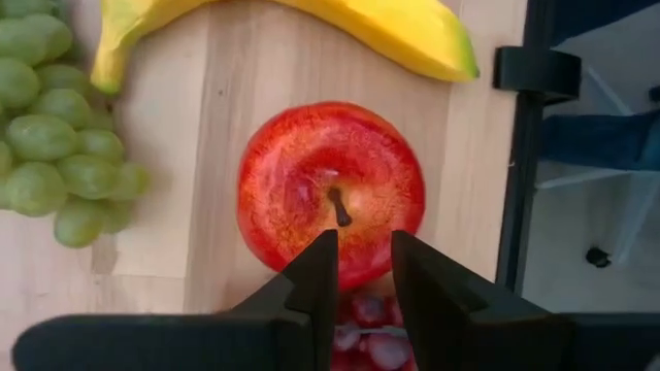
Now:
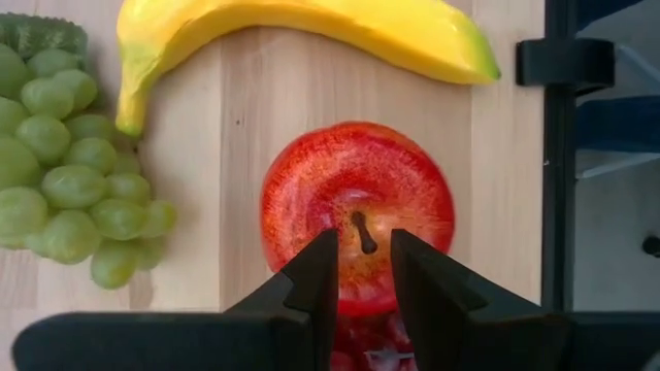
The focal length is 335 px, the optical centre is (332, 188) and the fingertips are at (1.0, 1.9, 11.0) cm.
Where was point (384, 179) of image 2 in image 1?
[363, 158]
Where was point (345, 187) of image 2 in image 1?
[326, 163]
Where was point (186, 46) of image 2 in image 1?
[173, 9]
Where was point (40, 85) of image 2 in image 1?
[10, 25]
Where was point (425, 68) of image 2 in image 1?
[410, 60]
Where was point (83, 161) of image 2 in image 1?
[53, 112]
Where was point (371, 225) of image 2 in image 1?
[347, 201]
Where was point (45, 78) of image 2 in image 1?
[16, 19]
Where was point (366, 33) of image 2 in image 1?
[358, 18]
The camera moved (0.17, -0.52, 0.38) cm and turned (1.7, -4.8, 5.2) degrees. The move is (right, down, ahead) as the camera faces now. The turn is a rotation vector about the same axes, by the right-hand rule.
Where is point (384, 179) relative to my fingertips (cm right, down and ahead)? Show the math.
In image 1: (363, 158)
Lens distortion: small
Without the rotation = (363, 158) rotated by (-1.7, 4.8, -5.2) degrees = (389, 164)
Disparity in y = 164 - 179 = -15 px
Pixels from centre = 164 - 188 = -24 px
Depth = (focal length * move down - pixels from centre * move ahead) / disparity = (335 * (-0.52) - (-24) * 0.38) / (-15) = (-174.2 - (-9.12)) / (-15) = -165.08 / (-15) = 11.0 cm
Right of the camera = (x - centre x) * depth / focal length = (384 - 332) * 11.0 / 335 = 1.7 cm
Down from the camera = (y - centre y) * depth / focal length = (179 - 188) * 11.0 / 335 = -0.3 cm
From the fingertips = (right, down, depth) - fingertips = (1.7, -0.3, 11.0) - (1.0, 1.9, 11.0) = (0.7, -2.2, 0.0) cm
Between the fingers? no
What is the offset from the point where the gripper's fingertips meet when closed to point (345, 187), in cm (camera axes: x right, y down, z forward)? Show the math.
In image 1: (326, 163)
Lens distortion: small
Without the rotation = (326, 163) rotated by (-1.7, 4.8, -5.2) degrees = (352, 172)
Disparity in y = 172 - 187 = -15 px
Pixels from centre = 172 - 188 = -16 px
Depth = (focal length * move down - pixels from centre * move ahead) / disparity = (335 * (-0.52) - (-16) * 0.38) / (-15) = (-174.2 - (-6.08)) / (-15) = -168.12 / (-15) = 11.2 cm
Right of the camera = (x - centre x) * depth / focal length = (345 - 332) * 11.2 / 335 = 0.4 cm
Down from the camera = (y - centre y) * depth / focal length = (187 - 188) * 11.2 / 335 = 0.0 cm
From the fingertips = (right, down, depth) - fingertips = (0.4, 0.0, 11.2) - (1.0, 1.9, 11.0) = (-0.6, -1.9, 0.2) cm
Between the fingers? maybe
